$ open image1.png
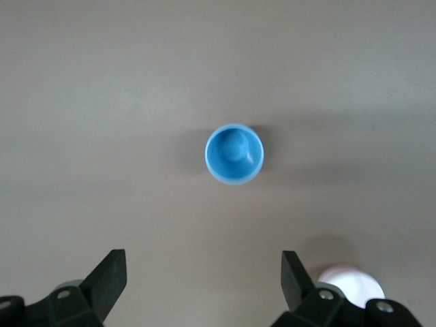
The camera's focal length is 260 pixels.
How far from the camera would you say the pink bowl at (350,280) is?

488 millimetres

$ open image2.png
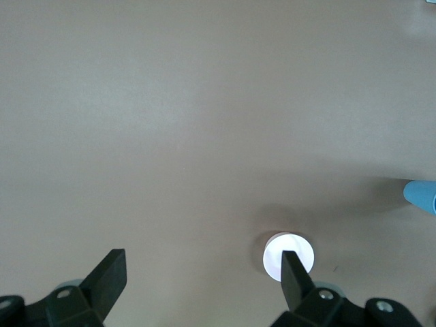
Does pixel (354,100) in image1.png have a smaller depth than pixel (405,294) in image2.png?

yes

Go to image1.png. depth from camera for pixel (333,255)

508 millimetres

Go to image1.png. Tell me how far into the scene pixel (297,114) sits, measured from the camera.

455 millimetres

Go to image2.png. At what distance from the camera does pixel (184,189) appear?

631 millimetres

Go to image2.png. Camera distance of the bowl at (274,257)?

635 millimetres

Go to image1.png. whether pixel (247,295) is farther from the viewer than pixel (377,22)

yes

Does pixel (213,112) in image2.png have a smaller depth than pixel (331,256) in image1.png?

no

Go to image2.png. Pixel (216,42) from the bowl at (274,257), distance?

520 millimetres

